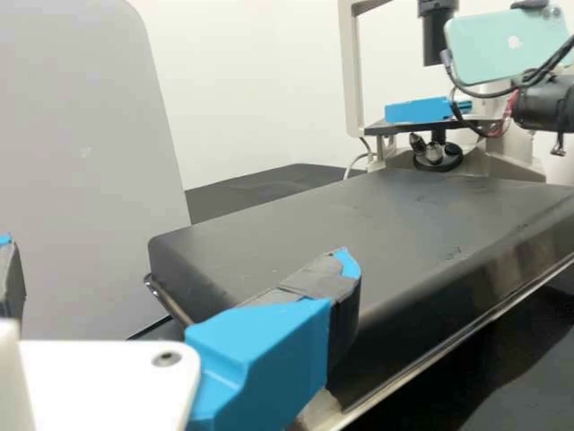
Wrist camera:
What's the distance to the black slab located at column 404, row 233 from the camera position, in cm? No need to be exact.
34 centimetres
What's the range from the camera to the spot at pixel column 560, row 255, in cm? No need to be exact.
34 centimetres
Please report the distance between the lens and the spot at pixel column 546, row 409. (in cm) No need to be exact.
28 centimetres
Depth-wise, which is further back, the spot at pixel column 456, row 341 or the spot at pixel column 285, row 174?
The spot at pixel column 285, row 174
The spot at pixel column 411, row 30 — depth, in cm? No need to be exact.
100 centimetres
Of the spot at pixel column 60, row 220 and the spot at pixel column 165, row 19, is the latter farther from the camera?
Yes
how far apart the spot at pixel column 285, row 174 and the black slab located at column 404, row 233
(in cm) No need to be exact.
92 centimetres
Quick check: how far is the spot at pixel column 165, row 19 from the spot at pixel column 456, row 341, in cm? No need to be exact.
113 centimetres
